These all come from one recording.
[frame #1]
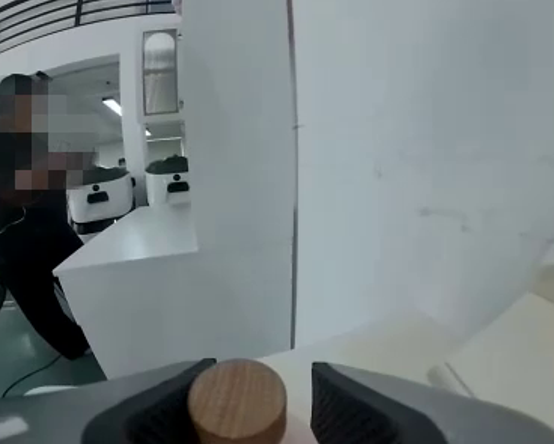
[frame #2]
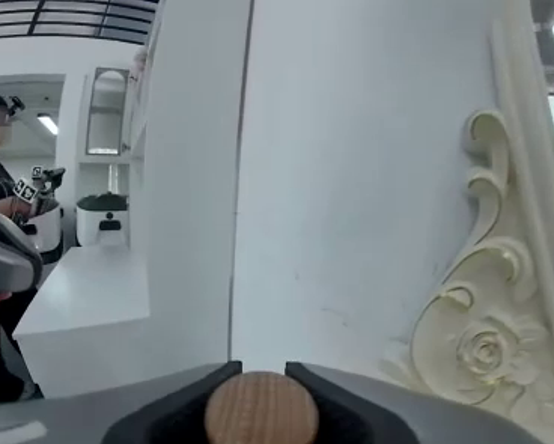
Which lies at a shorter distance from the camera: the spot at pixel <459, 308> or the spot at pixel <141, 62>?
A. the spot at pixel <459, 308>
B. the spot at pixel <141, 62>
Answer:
A
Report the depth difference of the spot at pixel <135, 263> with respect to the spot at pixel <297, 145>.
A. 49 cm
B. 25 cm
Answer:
A
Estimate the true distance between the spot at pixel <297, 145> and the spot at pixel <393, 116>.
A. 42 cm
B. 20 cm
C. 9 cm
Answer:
B
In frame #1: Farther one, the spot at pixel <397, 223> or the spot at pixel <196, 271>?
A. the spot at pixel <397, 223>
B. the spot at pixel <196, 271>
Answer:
B
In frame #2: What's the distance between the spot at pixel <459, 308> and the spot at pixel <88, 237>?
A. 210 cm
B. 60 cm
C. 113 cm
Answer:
A
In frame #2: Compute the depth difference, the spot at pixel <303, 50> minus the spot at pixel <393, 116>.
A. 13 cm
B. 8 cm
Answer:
A
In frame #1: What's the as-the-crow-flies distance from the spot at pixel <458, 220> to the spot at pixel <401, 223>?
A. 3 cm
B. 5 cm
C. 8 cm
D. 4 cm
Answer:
C
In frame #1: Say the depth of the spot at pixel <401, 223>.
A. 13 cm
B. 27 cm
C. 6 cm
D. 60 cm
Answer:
B
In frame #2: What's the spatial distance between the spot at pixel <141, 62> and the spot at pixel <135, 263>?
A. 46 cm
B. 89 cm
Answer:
B
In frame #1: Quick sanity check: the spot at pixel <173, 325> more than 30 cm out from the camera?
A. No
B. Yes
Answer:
B
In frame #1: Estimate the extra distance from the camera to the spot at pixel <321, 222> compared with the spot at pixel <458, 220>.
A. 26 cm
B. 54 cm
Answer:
A
